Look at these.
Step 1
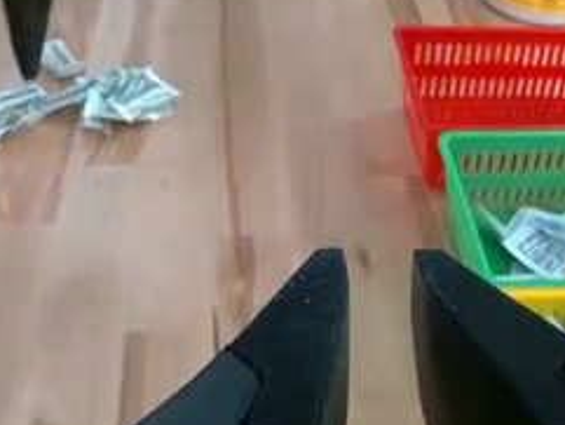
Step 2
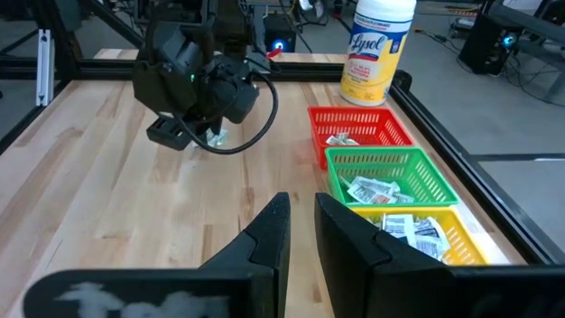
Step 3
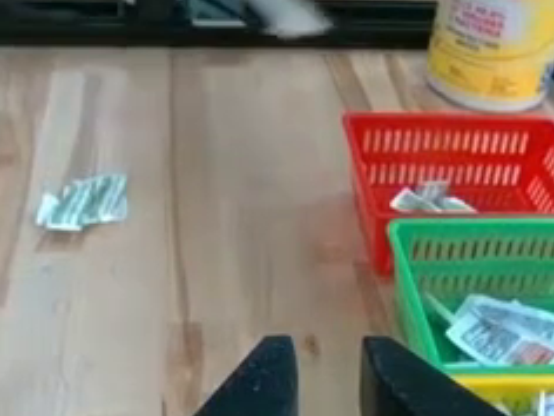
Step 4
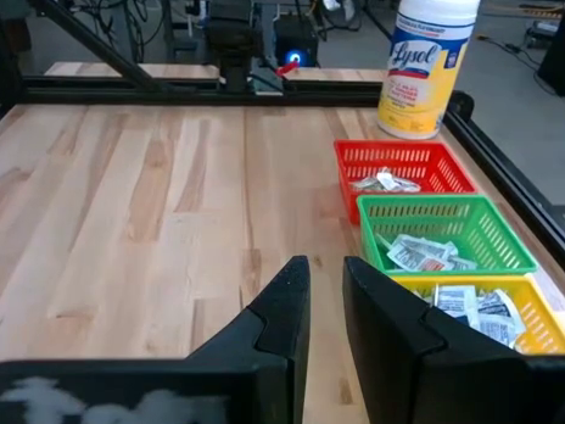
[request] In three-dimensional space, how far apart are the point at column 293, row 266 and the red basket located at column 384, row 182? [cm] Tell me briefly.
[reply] It's about 42.5 centimetres.
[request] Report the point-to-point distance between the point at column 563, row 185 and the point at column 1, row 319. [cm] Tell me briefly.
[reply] Looks like 259.1 centimetres.
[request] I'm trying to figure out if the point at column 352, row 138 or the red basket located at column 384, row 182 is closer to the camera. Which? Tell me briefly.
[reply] The red basket located at column 384, row 182 is nearer the lens.
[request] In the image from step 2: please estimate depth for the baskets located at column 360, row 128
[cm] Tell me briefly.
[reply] 54.5 centimetres.
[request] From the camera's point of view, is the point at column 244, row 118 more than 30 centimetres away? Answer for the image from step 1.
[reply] yep
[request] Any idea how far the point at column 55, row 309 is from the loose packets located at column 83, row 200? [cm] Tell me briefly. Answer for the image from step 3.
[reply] Roughly 10.1 centimetres in a straight line.
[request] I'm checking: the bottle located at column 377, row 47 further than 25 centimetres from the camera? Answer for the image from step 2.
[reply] yep
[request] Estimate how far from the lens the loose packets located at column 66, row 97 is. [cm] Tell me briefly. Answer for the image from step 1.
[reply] 51.9 centimetres.
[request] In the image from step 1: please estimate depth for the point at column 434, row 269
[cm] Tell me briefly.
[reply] Depth: 9.7 centimetres.
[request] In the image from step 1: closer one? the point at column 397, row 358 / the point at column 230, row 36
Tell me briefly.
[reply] I'd say the point at column 397, row 358.
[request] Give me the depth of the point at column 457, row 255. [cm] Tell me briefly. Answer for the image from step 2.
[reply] Estimated at 33.6 centimetres.
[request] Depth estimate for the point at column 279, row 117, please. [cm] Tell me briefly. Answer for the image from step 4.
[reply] Roughly 67.5 centimetres from the viewpoint.
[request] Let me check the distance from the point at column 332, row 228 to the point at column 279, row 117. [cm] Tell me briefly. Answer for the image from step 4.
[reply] The distance is about 28.1 centimetres.
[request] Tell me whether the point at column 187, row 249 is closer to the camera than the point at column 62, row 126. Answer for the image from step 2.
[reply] yep
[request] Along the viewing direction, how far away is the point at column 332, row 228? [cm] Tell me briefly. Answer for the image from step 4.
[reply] Roughly 46.9 centimetres from the viewpoint.
